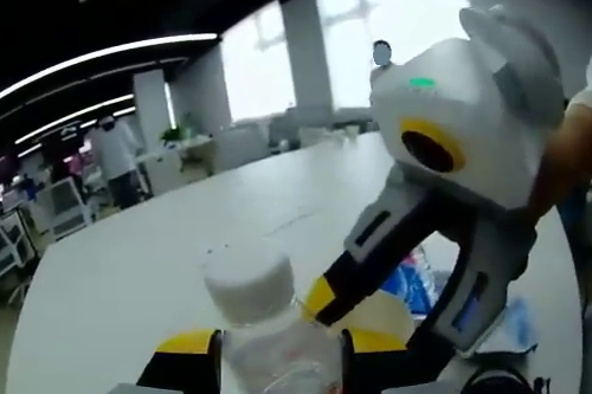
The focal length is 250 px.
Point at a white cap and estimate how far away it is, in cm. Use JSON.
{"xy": [246, 276], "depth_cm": 8.5}
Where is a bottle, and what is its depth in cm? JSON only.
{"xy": [284, 357], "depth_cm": 8.9}
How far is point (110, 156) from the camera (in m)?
1.98
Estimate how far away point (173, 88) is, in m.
5.28
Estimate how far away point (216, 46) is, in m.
3.70
